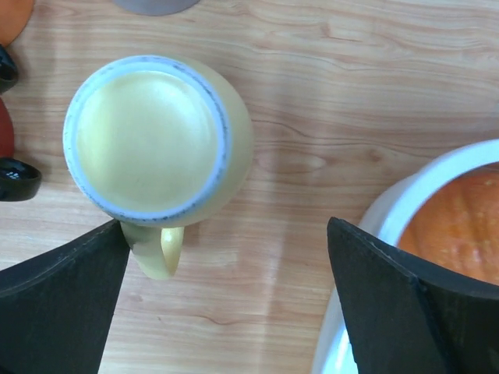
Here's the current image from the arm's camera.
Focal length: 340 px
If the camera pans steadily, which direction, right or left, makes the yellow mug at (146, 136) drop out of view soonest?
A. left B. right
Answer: B
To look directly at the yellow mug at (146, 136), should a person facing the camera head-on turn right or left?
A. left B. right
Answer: B
